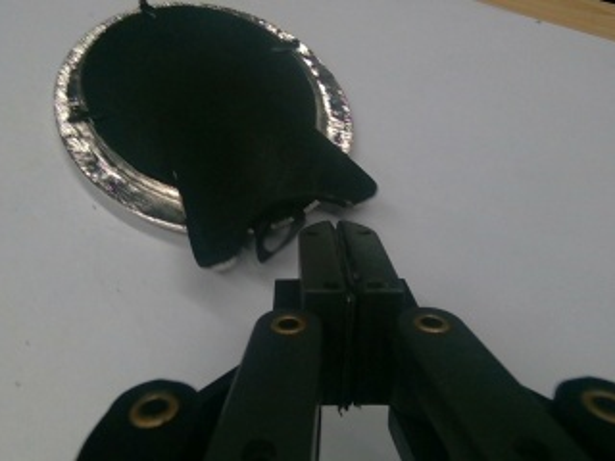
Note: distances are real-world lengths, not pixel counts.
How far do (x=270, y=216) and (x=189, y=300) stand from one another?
40mm

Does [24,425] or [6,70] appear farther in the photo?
[6,70]

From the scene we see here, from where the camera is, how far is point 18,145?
0.591 feet

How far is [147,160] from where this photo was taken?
0.162 metres

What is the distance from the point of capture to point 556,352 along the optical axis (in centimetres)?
14.0

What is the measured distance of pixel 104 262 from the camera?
14.9cm

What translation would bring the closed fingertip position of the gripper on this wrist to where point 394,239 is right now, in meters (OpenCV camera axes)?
(0.027, -0.003, 0.049)

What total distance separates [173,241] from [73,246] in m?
0.036

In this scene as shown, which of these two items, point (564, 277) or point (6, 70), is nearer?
point (564, 277)

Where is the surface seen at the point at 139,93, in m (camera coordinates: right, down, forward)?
(-0.072, -0.059, 0.178)

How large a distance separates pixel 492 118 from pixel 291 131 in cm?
10.6

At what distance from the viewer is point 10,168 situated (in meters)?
0.172

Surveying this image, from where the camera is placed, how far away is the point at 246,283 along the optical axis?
14.7 centimetres

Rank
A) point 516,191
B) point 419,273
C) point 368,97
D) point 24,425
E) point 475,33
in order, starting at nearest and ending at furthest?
1. point 24,425
2. point 419,273
3. point 516,191
4. point 368,97
5. point 475,33

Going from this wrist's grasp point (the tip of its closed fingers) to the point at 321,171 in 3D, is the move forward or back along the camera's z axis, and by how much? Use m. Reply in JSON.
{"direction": "forward", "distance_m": 0.043}

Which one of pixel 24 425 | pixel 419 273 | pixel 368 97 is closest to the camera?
pixel 24 425

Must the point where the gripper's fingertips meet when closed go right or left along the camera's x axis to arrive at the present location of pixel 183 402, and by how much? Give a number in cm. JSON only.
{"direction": "left", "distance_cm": 2.3}

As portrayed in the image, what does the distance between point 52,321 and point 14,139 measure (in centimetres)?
9.7

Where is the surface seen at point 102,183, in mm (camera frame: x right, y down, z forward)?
(-80, -18, 161)

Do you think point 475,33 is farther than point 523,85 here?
Yes

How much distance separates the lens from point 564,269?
0.159 meters

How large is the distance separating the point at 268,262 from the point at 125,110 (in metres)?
0.090

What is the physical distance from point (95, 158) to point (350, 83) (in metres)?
0.127

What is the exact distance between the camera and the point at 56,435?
11.6 centimetres

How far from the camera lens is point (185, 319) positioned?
0.453 ft

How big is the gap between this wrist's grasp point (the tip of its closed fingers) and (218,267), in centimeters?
5.2

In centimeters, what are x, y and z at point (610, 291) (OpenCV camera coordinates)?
(11.1, 2.2, 15.5)
